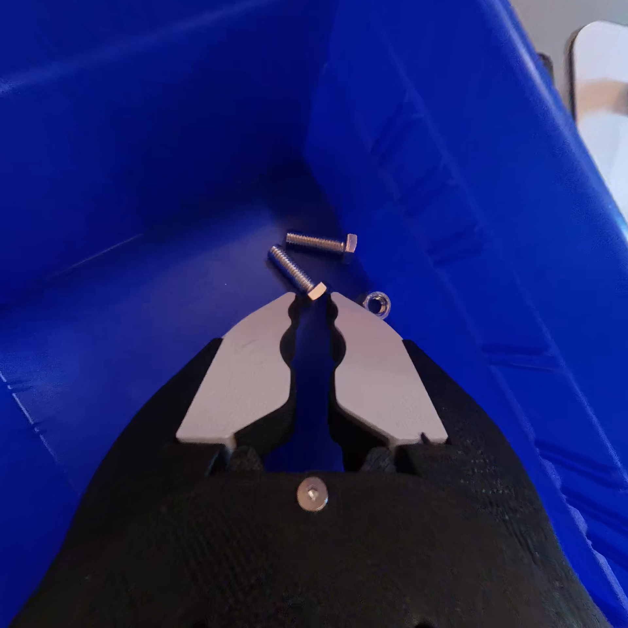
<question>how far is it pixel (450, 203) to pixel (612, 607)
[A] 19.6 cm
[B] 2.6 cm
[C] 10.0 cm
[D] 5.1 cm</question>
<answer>A</answer>
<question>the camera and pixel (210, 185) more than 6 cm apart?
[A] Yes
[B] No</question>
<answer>A</answer>
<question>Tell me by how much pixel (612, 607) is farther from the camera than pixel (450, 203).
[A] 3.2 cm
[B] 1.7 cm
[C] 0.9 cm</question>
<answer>A</answer>
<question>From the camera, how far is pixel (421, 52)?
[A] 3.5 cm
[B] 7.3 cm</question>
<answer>B</answer>
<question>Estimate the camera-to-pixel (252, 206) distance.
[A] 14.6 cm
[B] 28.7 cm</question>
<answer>A</answer>
